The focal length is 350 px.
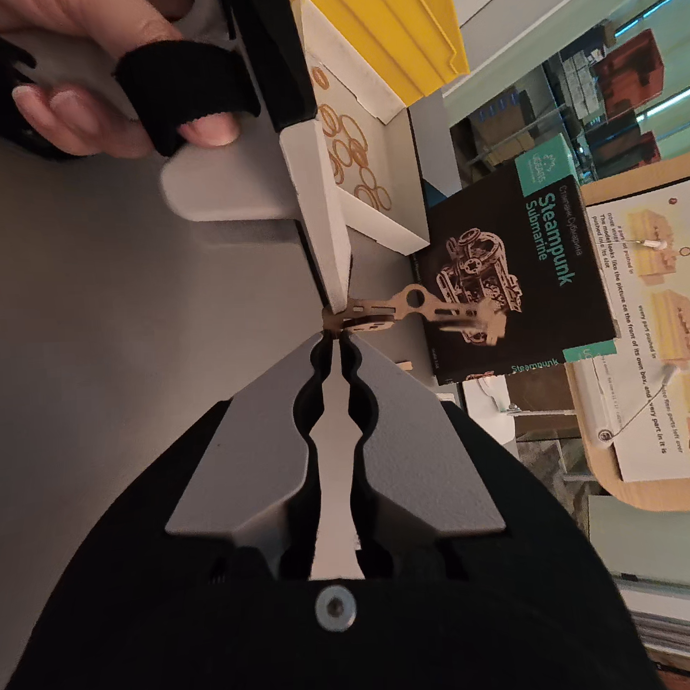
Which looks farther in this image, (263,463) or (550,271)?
(550,271)

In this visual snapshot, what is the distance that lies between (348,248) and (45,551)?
17.0cm

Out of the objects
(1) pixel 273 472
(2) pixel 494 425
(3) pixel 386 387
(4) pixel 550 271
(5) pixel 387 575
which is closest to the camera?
(1) pixel 273 472

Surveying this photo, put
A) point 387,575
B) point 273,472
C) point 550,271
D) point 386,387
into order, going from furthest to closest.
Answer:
1. point 550,271
2. point 387,575
3. point 386,387
4. point 273,472

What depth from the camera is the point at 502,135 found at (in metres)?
3.253

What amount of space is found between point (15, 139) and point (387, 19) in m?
0.344

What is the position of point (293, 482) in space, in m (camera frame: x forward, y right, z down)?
(0.071, -0.011, 0.029)

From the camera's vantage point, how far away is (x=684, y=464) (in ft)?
1.074

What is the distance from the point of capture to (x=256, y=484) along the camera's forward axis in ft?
0.233

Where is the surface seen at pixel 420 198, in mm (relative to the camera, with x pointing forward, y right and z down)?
(417, 87, -168)

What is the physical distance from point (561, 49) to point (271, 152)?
3.967m

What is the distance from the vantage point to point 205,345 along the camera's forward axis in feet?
0.677

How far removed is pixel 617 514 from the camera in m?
3.645

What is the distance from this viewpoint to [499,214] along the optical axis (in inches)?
14.08

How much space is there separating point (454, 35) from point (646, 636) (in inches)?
198.26

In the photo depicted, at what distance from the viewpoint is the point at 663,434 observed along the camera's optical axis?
336 millimetres

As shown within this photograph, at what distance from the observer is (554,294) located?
0.324 metres

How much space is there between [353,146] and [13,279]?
0.339m

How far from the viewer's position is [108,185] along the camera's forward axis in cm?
19.0

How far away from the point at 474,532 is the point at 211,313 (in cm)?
19.3

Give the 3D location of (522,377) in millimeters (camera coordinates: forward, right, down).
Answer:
(2600, 1312, 251)

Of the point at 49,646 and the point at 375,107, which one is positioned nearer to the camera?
the point at 49,646
